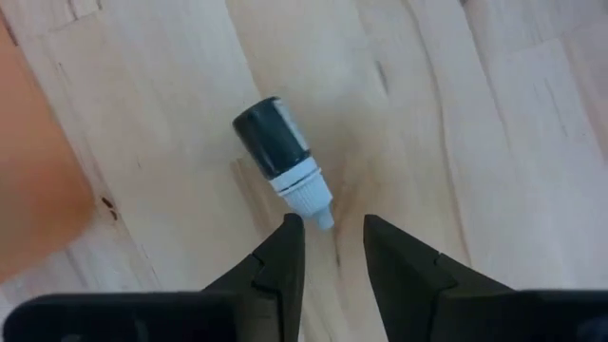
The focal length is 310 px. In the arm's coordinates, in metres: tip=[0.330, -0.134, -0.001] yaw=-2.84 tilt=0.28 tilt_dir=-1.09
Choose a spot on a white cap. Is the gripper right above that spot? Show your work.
White cap: pixel (306, 190)
Spot straight below the gripper: (334, 222)
Offset right in the image: about -0.010 m
Offset up in the image: about 0.014 m
Image right, in the arm's axes = (cos(yaw), sin(yaw)) = (cos(-2.84), sin(-2.84)) = (-0.955, -0.297)
Image up, in the arm's axes = (-sin(yaw), cos(yaw)) = (0.297, -0.955)
Move = offset right * image right + offset up * image up = -0.010 * (-0.955, -0.297) + 0.014 * (0.297, -0.955) = (0.014, -0.010) m
Target = tip + move = (0.330, -0.134) + (0.014, -0.010) = (0.344, -0.144) m
Length of the move = sqrt(0.014^2 + (-0.010)^2) = 0.017 m
Lined up (within 0.02 m)? 0.017 < 0.02, so yes
